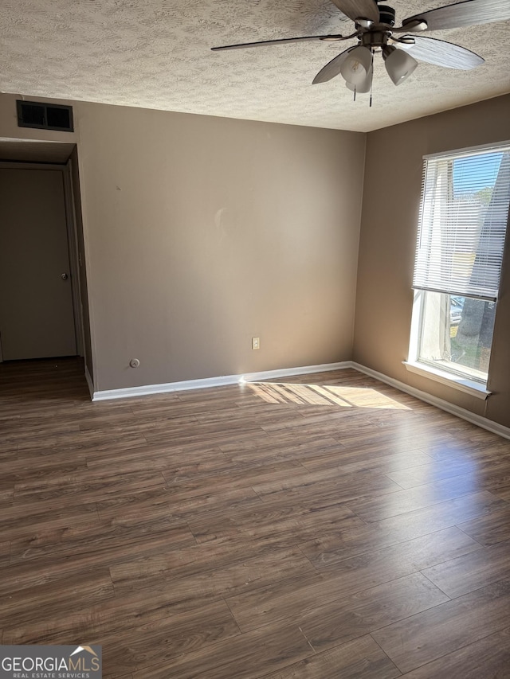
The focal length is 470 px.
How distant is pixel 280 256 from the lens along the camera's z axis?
4883 millimetres

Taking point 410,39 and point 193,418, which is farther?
point 193,418

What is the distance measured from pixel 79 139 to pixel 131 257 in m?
1.03

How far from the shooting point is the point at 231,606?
6.61ft

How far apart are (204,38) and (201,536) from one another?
2600 mm

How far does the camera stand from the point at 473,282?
387 centimetres

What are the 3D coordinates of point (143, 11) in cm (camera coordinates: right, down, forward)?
(-51, -150, 216)

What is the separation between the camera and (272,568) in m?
2.24

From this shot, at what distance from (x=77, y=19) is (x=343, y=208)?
3.37 meters

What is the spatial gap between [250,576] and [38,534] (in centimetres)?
114

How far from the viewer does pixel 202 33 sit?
2.41 metres

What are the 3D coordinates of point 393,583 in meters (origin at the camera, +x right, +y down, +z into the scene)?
(0.63, 1.10, 2.15)

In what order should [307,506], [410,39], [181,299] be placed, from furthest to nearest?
[181,299] → [307,506] → [410,39]

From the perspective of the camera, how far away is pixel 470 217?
12.7 feet

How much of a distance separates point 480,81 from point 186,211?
253 centimetres

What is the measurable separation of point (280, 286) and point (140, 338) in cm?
153

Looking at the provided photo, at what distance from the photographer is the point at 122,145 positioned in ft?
13.3

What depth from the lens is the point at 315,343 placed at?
530cm

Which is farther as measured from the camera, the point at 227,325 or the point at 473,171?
the point at 227,325

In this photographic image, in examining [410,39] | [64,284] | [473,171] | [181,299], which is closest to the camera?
[410,39]

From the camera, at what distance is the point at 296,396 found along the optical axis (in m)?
4.56

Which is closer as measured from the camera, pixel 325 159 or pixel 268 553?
pixel 268 553

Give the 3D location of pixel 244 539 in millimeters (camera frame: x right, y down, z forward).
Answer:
(-56, 1033, 2449)
